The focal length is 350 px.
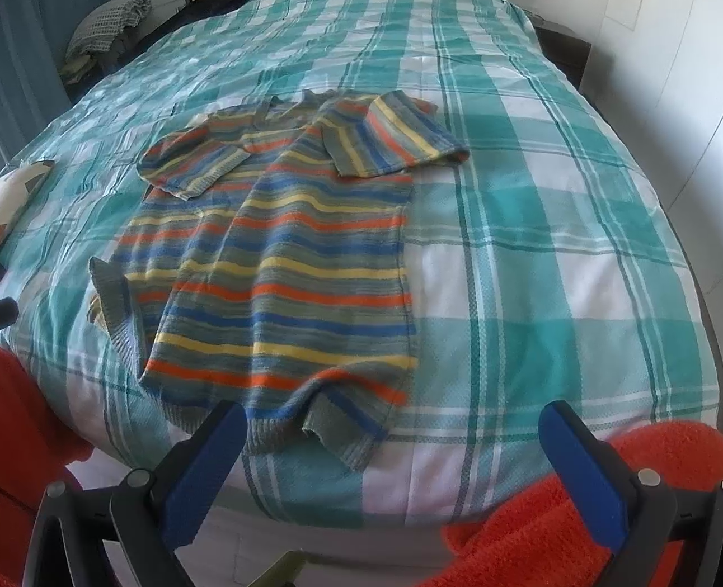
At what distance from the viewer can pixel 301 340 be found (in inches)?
10.32

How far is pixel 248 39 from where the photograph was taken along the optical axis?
89.2cm

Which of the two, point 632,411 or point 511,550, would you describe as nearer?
point 511,550

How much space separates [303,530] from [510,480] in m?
0.528

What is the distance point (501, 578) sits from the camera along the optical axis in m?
0.141

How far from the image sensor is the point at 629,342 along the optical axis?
24.2 cm

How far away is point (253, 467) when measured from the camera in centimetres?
24.7

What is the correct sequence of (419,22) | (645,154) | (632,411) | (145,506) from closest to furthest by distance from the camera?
(145,506) → (632,411) → (419,22) → (645,154)

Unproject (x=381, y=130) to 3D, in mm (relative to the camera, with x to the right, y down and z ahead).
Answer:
(23, -209, 406)

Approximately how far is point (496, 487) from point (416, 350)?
0.426ft

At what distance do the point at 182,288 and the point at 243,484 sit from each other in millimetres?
184

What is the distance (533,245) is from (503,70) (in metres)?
0.502

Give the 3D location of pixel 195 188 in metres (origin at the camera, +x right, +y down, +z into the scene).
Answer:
(-0.216, -0.135, 0.392)

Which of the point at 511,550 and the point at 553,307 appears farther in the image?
the point at 553,307

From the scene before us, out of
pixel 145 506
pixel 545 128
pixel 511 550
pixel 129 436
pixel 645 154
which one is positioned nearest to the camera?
pixel 145 506

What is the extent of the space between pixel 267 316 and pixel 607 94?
6.603 feet

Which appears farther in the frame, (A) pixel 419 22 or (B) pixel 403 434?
(A) pixel 419 22

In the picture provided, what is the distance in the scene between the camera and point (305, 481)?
0.799 ft

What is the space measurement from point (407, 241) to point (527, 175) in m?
0.190

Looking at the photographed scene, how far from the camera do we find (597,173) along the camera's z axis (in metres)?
0.364

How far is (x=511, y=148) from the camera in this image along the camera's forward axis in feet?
1.312

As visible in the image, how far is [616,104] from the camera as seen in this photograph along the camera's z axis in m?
1.195

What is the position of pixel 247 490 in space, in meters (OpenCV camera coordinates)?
(-0.105, 0.173, 0.258)
